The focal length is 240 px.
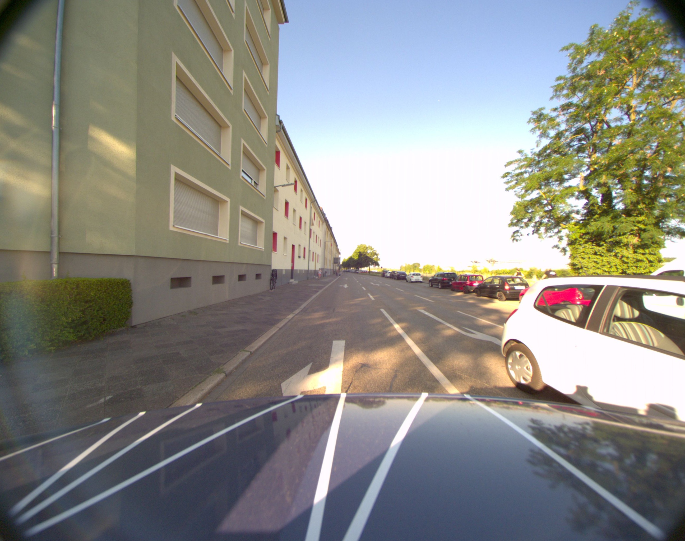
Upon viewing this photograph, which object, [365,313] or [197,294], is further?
[365,313]

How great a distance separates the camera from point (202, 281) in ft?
26.3

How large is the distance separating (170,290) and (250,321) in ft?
8.01

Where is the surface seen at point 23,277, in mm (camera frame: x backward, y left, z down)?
(-4466, 5945, 75)

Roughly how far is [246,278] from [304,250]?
666 inches

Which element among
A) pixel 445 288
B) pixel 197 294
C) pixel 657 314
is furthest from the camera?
pixel 445 288

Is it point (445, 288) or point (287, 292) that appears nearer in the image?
point (287, 292)

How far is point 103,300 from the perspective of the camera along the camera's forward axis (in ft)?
14.9

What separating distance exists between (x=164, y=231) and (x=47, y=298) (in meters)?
2.92

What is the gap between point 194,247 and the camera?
7.39 meters

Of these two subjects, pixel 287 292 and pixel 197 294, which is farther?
pixel 287 292

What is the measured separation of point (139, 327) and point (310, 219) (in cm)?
2634

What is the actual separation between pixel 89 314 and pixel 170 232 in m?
2.78

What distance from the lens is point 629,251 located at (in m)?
13.6

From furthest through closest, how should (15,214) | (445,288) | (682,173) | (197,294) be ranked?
(445,288) → (682,173) → (197,294) → (15,214)

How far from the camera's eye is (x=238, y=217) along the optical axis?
10251 mm

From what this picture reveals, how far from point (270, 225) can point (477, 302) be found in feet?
42.8

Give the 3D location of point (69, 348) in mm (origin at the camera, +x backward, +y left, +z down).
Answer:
(-4045, 4614, 1270)

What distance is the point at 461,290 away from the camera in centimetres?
1944

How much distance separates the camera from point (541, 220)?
1891 centimetres

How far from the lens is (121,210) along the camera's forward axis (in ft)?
16.9

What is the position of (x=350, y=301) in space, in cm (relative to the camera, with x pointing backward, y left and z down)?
(-1220, -31, 142)

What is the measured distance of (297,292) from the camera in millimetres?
15957
